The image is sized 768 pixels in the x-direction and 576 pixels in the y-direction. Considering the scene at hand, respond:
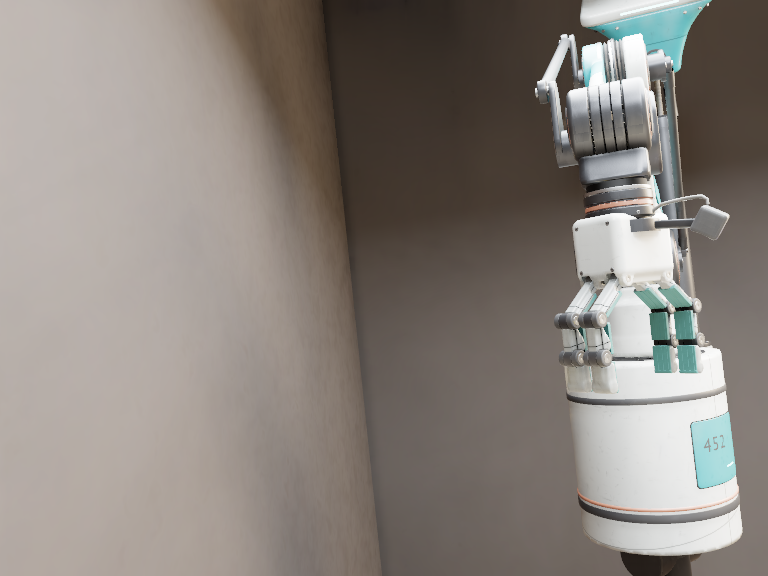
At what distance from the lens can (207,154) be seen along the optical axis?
1300 mm

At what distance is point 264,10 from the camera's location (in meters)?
1.744

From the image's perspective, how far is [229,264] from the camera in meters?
1.346

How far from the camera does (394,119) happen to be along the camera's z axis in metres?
2.352

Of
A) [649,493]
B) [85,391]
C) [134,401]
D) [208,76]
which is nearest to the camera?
[85,391]

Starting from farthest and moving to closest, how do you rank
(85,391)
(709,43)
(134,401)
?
1. (709,43)
2. (134,401)
3. (85,391)

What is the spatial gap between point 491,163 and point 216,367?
1.349 meters

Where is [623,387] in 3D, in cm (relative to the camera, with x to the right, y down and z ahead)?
(42.8, 17.8, 126.7)

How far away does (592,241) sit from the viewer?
2.150 ft

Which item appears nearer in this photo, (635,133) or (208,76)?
(635,133)

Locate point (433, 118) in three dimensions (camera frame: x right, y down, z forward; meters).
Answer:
(0.163, -0.557, 2.329)

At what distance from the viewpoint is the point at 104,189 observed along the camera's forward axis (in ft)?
3.110

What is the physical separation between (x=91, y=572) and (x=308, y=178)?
4.325ft

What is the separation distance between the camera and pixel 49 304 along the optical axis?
31.84 inches

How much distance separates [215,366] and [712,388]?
88.3cm

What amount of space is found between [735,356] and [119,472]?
6.168 ft

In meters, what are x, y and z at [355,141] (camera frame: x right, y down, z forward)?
(-0.095, -0.490, 2.374)

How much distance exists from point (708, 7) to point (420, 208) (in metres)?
1.076

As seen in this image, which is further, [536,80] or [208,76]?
[536,80]

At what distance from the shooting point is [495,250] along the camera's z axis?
7.505ft

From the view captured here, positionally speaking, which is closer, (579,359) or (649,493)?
(579,359)

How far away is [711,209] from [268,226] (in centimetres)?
112.3

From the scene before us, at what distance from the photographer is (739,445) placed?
215.0cm
